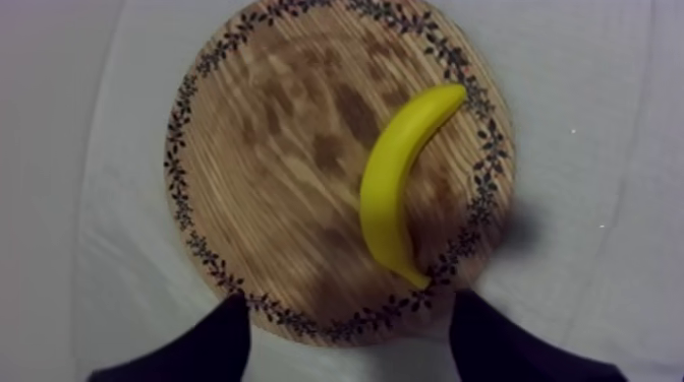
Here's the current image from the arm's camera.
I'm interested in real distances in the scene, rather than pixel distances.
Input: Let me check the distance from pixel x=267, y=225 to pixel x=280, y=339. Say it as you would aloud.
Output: Twelve centimetres.
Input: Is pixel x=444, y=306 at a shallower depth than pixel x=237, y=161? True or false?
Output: True.
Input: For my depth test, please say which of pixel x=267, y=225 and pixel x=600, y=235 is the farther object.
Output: Pixel x=267, y=225.
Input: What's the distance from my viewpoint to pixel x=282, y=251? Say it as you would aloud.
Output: Thirty-eight centimetres.
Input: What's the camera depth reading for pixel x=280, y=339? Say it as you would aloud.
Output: Thirty-nine centimetres.
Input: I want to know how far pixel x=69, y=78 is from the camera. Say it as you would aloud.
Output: Thirty-seven centimetres.
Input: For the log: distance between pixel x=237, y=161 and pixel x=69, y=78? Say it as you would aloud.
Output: Twenty-five centimetres.
